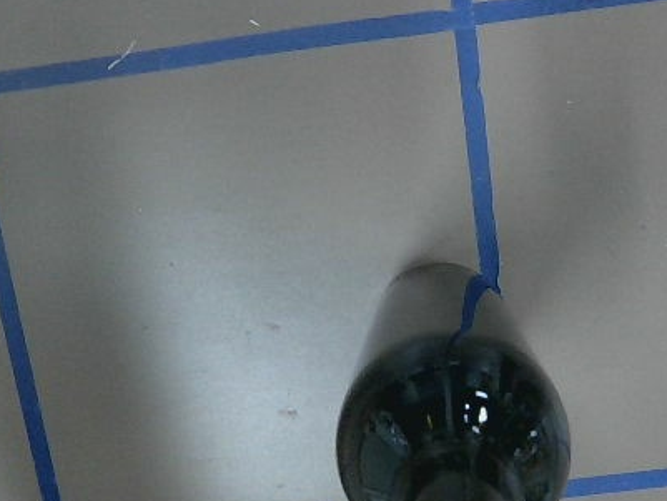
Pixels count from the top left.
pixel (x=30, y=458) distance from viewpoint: 416 millimetres
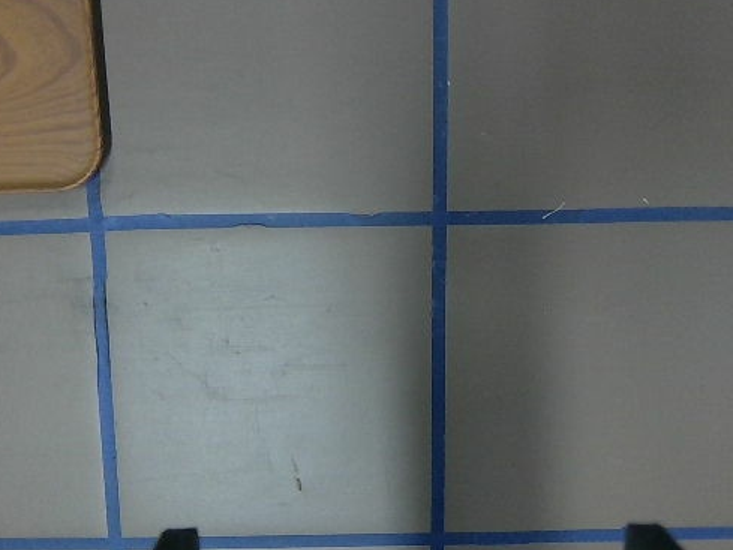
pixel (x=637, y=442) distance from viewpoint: 511 millimetres
